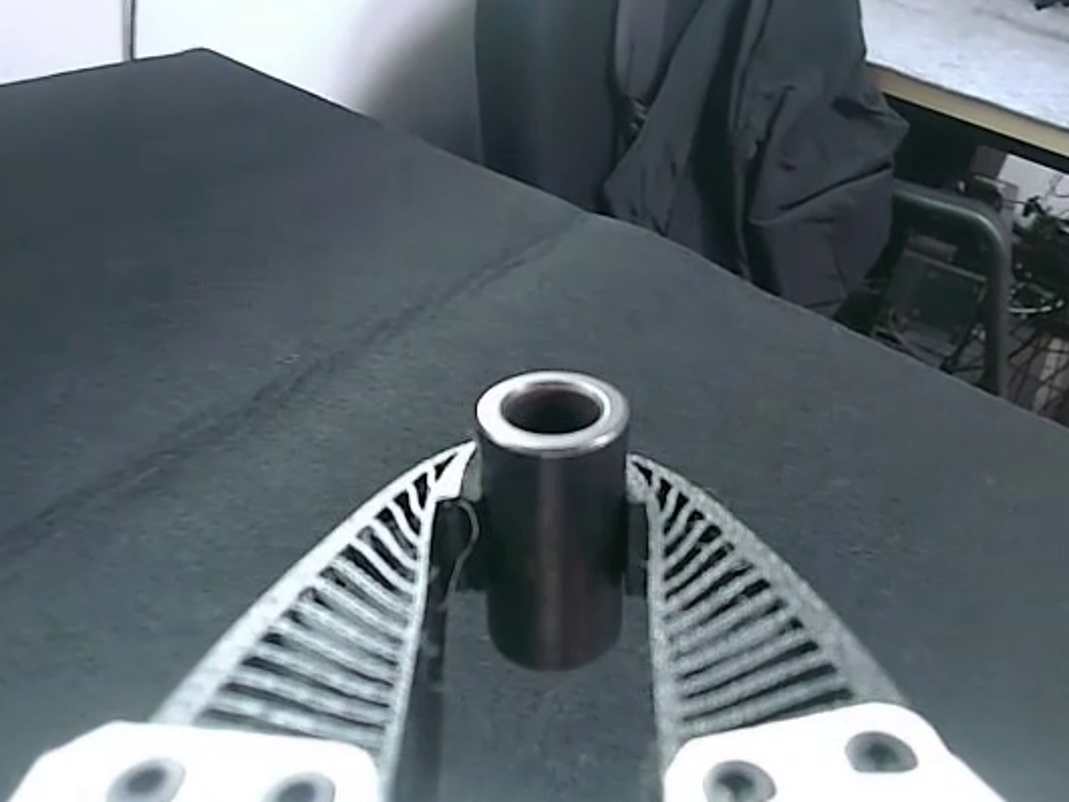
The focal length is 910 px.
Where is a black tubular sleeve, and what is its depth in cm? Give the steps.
Pixel: (550, 547)
Opposite edges: (552, 371), (552, 670)
Size in pixels = 670 - 371 = 299 px
True size: about 4.2 cm
Distance from the camera = focal length * true size / size in pixels = 910 * 4.2 / 299 = 12.8 cm
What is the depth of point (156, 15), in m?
0.604
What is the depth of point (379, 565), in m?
0.102
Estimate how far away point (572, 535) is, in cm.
11.7
